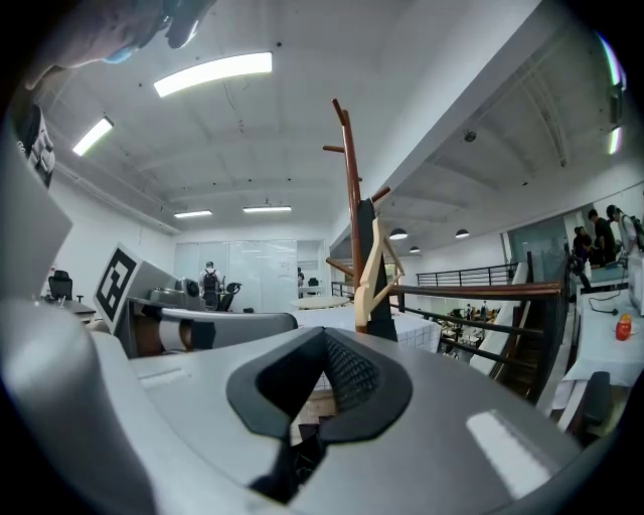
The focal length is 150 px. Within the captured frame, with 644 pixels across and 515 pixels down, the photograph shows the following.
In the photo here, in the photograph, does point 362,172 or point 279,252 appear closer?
point 362,172

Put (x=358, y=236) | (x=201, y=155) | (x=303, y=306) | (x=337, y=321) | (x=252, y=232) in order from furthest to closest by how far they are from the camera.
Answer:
(x=252, y=232) → (x=201, y=155) → (x=303, y=306) → (x=337, y=321) → (x=358, y=236)

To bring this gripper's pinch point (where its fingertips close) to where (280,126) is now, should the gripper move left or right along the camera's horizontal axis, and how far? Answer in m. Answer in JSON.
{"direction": "left", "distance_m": 0.764}

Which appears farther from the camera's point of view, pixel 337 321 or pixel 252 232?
pixel 252 232

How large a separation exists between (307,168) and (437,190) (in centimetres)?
365.1

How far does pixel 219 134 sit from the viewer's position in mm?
2063

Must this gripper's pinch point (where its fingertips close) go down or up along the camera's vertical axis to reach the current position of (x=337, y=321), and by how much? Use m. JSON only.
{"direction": "down", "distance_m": 0.504}

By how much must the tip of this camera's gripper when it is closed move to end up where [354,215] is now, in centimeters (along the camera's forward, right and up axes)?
(26.3, 8.3, 14.9)

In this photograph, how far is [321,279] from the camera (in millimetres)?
4925

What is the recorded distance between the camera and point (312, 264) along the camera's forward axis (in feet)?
16.629

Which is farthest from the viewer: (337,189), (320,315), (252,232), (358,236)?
(252,232)

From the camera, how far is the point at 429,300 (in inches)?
244.55

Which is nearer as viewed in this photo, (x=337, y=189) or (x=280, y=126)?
(x=280, y=126)

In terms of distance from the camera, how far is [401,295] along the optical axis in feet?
4.673

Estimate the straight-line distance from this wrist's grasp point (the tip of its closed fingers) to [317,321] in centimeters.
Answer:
126.7

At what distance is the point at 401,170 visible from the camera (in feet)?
4.338

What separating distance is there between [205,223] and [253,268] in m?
2.368

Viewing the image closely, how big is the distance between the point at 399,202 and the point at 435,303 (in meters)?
5.319

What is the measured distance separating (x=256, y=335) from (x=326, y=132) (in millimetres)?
3177

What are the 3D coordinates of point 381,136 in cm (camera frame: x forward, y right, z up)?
(151.2, 70.0, 143.5)

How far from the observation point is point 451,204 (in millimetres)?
3829

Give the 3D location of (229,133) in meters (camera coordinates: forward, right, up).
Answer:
(2.099, -1.747, 2.240)

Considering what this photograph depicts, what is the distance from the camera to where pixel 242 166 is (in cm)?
302.8

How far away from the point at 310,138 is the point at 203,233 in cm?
442.4

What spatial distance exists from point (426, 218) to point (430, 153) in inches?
173.11

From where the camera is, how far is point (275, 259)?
444.0cm

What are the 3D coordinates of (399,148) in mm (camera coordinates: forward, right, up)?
(1217, 738, 1032)
